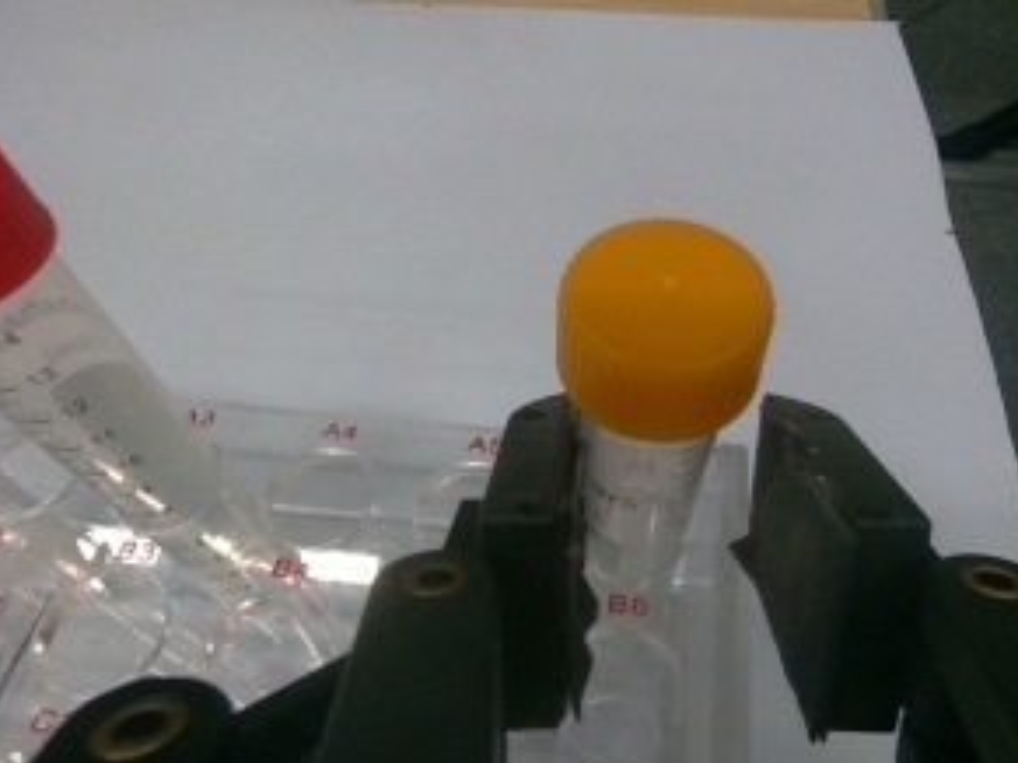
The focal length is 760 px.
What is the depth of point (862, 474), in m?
0.08
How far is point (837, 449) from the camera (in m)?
0.09
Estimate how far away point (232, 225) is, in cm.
24.9
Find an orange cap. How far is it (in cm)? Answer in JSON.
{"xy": [662, 292], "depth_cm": 6.1}
